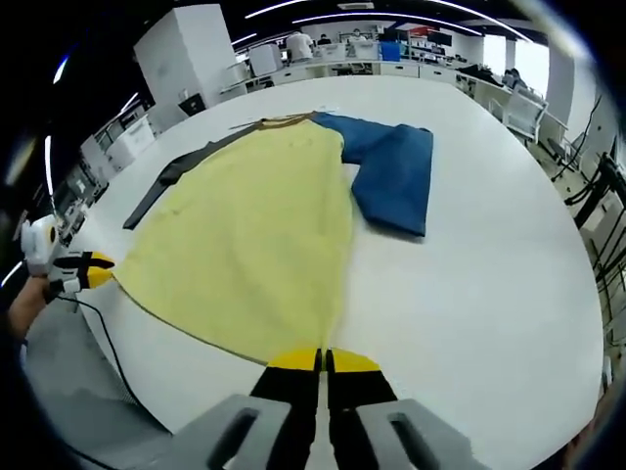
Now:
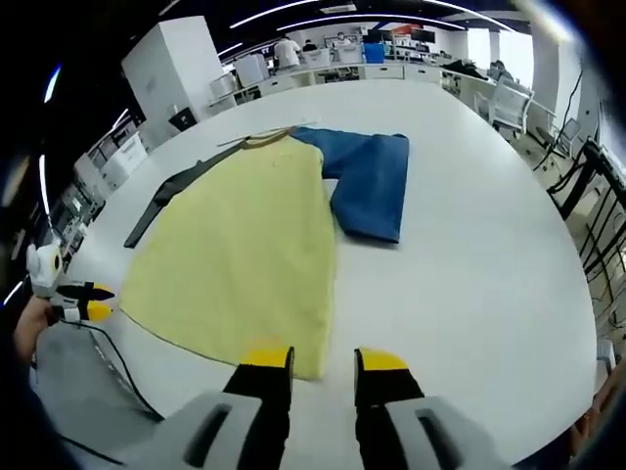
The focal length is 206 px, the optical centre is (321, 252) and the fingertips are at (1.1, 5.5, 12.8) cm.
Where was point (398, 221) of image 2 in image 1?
[423, 213]
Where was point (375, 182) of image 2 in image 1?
[399, 171]
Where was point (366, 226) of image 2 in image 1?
[389, 215]
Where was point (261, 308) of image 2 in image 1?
[268, 295]
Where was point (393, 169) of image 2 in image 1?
[418, 161]
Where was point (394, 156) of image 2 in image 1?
[419, 147]
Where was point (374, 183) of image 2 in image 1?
[398, 172]
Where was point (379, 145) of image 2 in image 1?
[403, 135]
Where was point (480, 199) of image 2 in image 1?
[501, 199]
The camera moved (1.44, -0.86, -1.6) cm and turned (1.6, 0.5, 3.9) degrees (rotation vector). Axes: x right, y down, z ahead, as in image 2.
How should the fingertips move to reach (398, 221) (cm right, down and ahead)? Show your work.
In image 1: (423, 213)
Lens distortion: too large to triangulate
Estimated depth ≈ 19.9 cm
Right of the camera ≈ 7.8 cm
Down from the camera ≈ -3.2 cm
Offset = (right, down, depth) − fingertips = (7.8, -3.2, 19.9) − (1.1, 5.5, 12.8) = (6.7, -8.7, 7.1) cm
Would the fingertips close on that exact spot? no
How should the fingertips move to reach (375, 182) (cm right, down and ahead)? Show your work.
In image 1: (399, 171)
Lens distortion: too large to triangulate
Estimated depth ≈ 22.2 cm
Right of the camera ≈ 6.1 cm
Down from the camera ≈ -8.0 cm
Offset = (right, down, depth) − fingertips = (6.1, -8.0, 22.2) − (1.1, 5.5, 12.8) = (5.0, -13.5, 9.4) cm
Would the fingertips close on that exact spot? no
